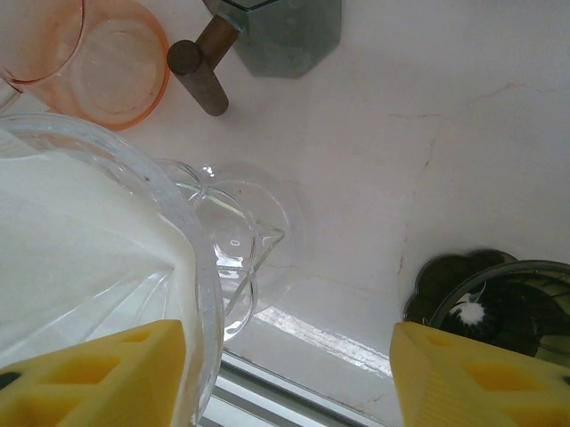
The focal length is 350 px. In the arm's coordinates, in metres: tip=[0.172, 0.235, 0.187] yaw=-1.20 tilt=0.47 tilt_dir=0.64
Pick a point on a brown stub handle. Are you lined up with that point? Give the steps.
Brown stub handle: at (192, 61)
Where the gripper would land: (317, 253)
Gap right in the image ≈ -0.060 m
Gap up in the image ≈ 0.110 m
Image right, in the arm's axes = (cos(yaw), sin(yaw)) = (cos(-1.20), sin(-1.20)) = (0.362, -0.932)
Image up, in the arm's axes = (-sin(yaw), cos(yaw)) = (0.932, 0.362)
Move = gap right · image right + gap up · image up = -0.060 · (0.362, -0.932) + 0.110 · (0.932, 0.362) = (0.081, 0.096) m
New position = tip + move = (0.172, 0.235) + (0.081, 0.096) = (0.253, 0.331) m
Length of the move = √(0.081² + 0.096²) = 0.126 m
Lined up (within 0.02 m)? 0.126 ≥ 0.02, so no
